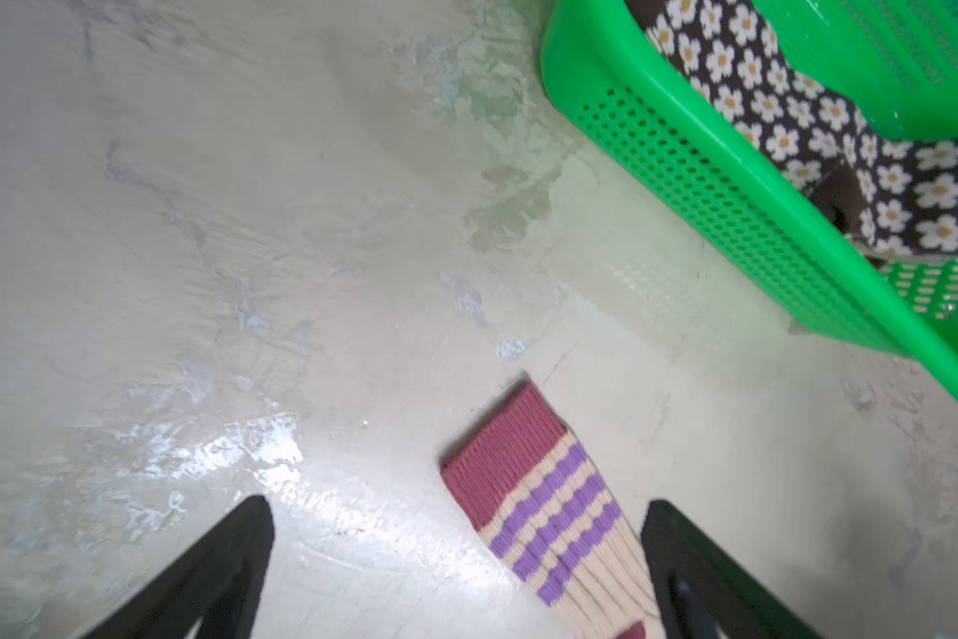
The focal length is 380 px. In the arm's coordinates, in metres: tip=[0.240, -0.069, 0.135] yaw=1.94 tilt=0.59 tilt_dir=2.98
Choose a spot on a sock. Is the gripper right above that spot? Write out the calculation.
Sock: at (522, 477)
Going straight down, the gripper lands at: (400, 409)
Gap right in the picture: about 0.072 m
Gap up in the picture: about -0.044 m
Picture right, in the arm's axes = (cos(yaw), sin(yaw)) = (cos(1.94), sin(1.94)) = (-0.361, 0.933)
Picture up, in the arm's axes = (-sin(yaw), cos(yaw)) = (-0.933, -0.361)
Move = gap right * picture right + gap up * picture up = 0.072 * (-0.361, 0.933) + (-0.044) * (-0.933, -0.361) = (0.015, 0.083) m
Target = tip + move = (0.240, -0.069) + (0.015, 0.083) = (0.255, 0.014) m
Length of the move = sqrt(0.015^2 + 0.083^2) = 0.084 m
Lined up (within 0.02 m)? 0.084 >= 0.02, so no
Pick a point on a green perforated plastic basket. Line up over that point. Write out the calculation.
Green perforated plastic basket: at (913, 41)
Going straight down, the gripper lands at: (400, 409)
Gap right in the picture: about 0.369 m
Gap up in the picture: about 0.233 m
Picture right, in the arm's axes = (cos(yaw), sin(yaw)) = (cos(1.94), sin(1.94)) = (-0.361, 0.933)
Picture up, in the arm's axes = (-sin(yaw), cos(yaw)) = (-0.933, -0.361)
Move = gap right * picture right + gap up * picture up = 0.369 * (-0.361, 0.933) + 0.233 * (-0.933, -0.361) = (-0.351, 0.260) m
Target = tip + move = (0.240, -0.069) + (-0.351, 0.260) = (-0.111, 0.191) m
Length of the move = sqrt((-0.351)^2 + 0.260^2) = 0.437 m
Lined up before the move (within 0.02 m)? 0.437 >= 0.02, so no
